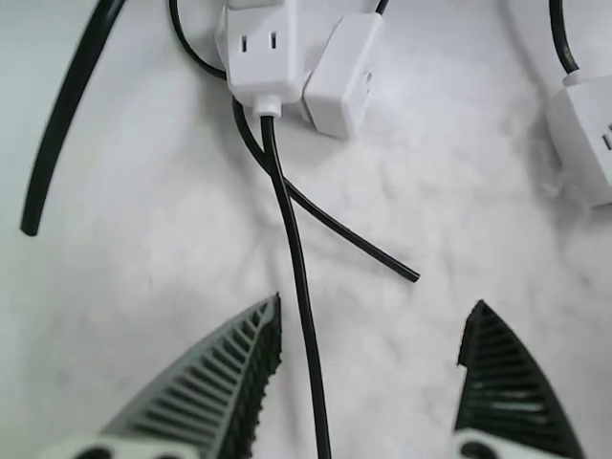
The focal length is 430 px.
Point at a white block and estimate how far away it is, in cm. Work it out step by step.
Pixel: (338, 71)
Edge pixels: (315, 67), (371, 78)
Span in pixels = √((371 - 315)² + (78 - 67)²) = 57 px
Actual span ≈ 2.4 cm
Depth = focal length × actual span / span in pixels = 430 × 2.4 / 57 = 18.1 cm
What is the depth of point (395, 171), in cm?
18.6
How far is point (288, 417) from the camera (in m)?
0.163
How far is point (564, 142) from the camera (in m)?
0.168
